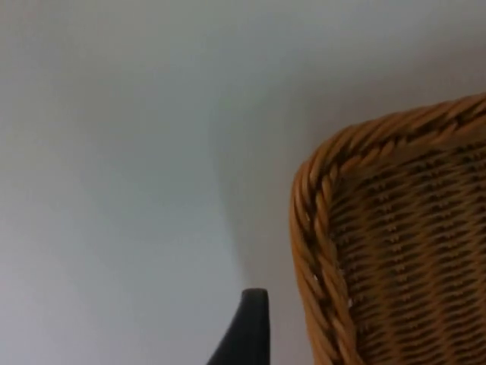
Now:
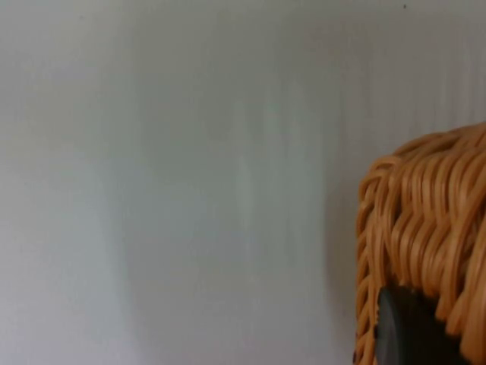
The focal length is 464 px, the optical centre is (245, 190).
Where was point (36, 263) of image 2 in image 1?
[126, 297]
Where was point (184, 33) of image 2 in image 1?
[260, 135]
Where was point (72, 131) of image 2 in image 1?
[168, 200]
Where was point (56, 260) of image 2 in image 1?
[141, 297]
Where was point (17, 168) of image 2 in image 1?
[125, 222]
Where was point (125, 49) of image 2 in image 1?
[215, 144]
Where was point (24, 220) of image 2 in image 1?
[124, 262]
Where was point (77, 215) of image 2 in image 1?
[162, 264]
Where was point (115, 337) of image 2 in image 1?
out of view
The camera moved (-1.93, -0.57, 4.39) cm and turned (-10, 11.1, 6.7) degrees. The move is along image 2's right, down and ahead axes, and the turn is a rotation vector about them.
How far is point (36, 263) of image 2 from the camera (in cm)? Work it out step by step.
In image 1: (126, 297)
Lens distortion: small
With the camera's turn undone = (126, 297) rotated by (10, -11.1, -6.7) degrees = (38, 238)
Parallax in y = 238 - 263 = -25 px
Pixels from centre = 238 - 190 = 48 px
Depth = (focal length · move down - pixels from centre · move ahead) / parallax = (464 · (-0.57) - 48 · 4.39) / (-25) = (-264.48 - 210.72) / (-25) = -475.2 / (-25) = 19.0 cm
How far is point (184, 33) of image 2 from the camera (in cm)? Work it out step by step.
In image 1: (260, 135)
Lens distortion: small
With the camera's turn undone = (260, 135) rotated by (10, -11.1, -6.7) degrees = (156, 53)
Parallax in x = 156 - 184 = -28 px
Pixels from centre = 156 - 245 = -89 px
Depth = (focal length · move right - pixels from centre · move ahead) / parallax = (464 · (-1.93) - (-89) · 4.39) / (-28) = (-895.52 - (-390.71)) / (-28) = -504.81 / (-28) = 18.0 cm
